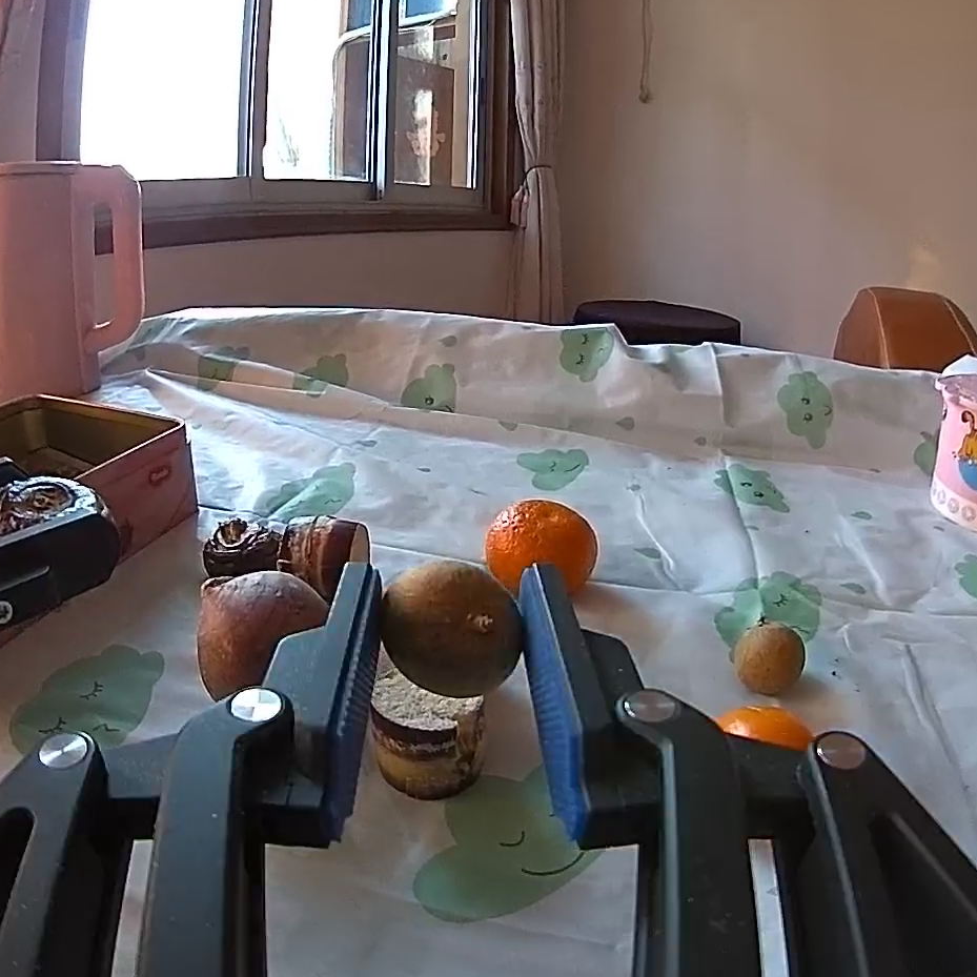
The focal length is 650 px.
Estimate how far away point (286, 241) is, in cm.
161.6
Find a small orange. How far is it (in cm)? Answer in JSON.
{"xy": [533, 533], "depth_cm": 25.3}
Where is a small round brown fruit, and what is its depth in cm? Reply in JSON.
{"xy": [767, 656], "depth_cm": 19.1}
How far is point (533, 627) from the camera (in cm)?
10.3
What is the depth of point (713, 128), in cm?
220.0
